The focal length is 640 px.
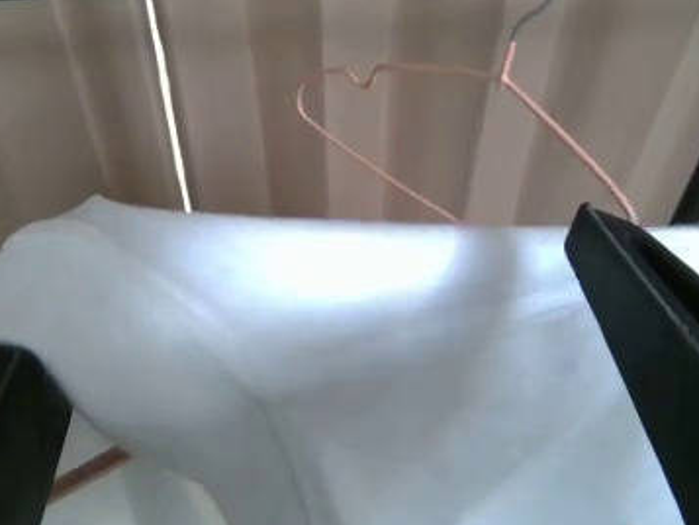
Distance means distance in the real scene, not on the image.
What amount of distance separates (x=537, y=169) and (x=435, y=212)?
0.507 ft

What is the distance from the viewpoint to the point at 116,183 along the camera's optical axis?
0.827 m

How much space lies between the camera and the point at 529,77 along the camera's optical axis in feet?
2.664

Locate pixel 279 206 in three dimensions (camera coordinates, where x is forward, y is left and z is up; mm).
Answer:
(903, 103, 80)

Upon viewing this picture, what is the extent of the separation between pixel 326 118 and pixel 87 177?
1.077ft

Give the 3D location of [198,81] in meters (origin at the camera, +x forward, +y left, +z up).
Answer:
(0.749, 0.183, 0.219)

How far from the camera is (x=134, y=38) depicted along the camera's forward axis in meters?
0.696

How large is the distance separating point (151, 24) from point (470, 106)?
0.412 metres

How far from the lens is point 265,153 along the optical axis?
0.841m

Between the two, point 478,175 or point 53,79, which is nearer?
point 53,79

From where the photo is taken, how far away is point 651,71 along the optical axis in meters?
0.827

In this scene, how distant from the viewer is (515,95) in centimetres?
83.3

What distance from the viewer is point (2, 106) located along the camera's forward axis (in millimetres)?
721

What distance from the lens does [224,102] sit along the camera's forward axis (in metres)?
0.778

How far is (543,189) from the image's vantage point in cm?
95.1

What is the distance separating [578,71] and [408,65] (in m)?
0.218

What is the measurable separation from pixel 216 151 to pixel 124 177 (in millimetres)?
131

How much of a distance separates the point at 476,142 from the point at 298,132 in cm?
24.5

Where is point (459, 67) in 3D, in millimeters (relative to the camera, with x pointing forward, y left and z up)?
(795, -134, 242)
